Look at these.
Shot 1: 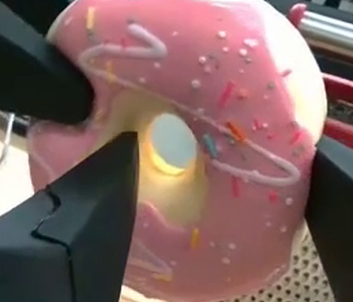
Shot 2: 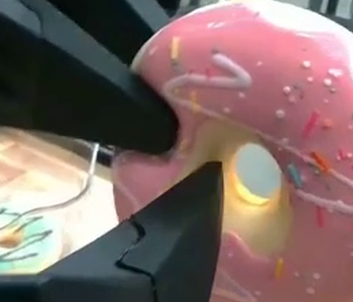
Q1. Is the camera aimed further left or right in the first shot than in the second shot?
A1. right

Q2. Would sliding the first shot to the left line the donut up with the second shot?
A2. no

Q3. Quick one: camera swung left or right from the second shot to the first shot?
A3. right

